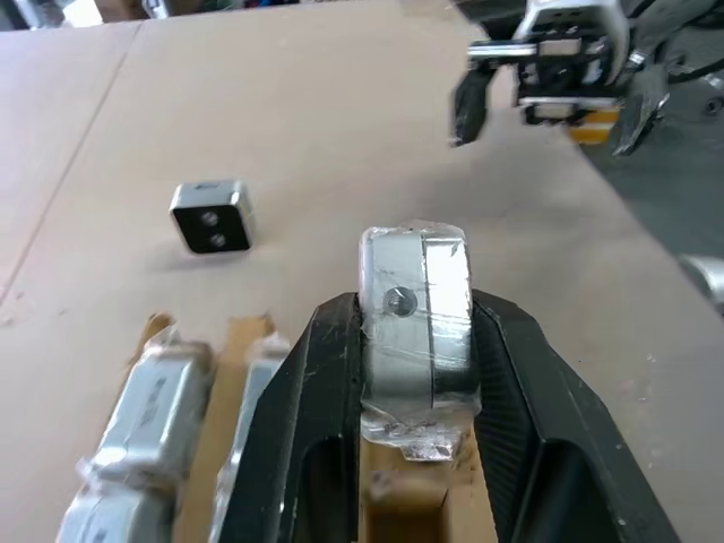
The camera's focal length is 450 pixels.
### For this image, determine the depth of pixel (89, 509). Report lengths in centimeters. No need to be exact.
14

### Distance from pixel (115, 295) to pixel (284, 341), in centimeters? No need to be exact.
13

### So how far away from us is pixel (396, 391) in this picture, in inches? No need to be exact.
3

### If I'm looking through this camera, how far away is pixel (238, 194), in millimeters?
250

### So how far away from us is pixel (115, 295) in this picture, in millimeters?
243

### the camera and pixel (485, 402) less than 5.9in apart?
Yes

